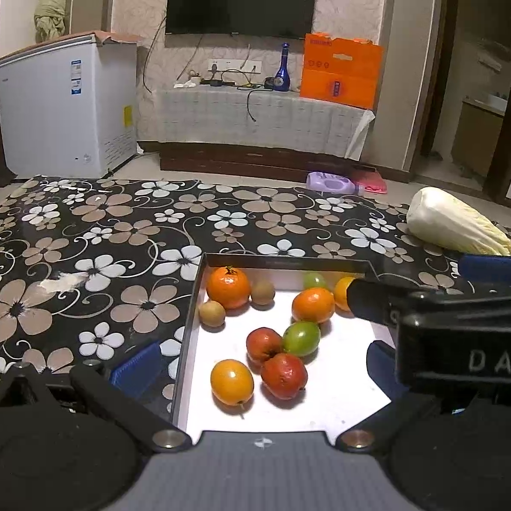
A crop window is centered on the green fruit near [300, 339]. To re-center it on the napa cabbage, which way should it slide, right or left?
right
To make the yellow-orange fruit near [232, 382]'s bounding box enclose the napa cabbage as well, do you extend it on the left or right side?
right
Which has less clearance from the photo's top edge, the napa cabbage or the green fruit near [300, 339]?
the napa cabbage
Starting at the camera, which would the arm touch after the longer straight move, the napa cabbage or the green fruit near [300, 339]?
the napa cabbage
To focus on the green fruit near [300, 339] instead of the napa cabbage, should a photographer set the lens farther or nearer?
nearer
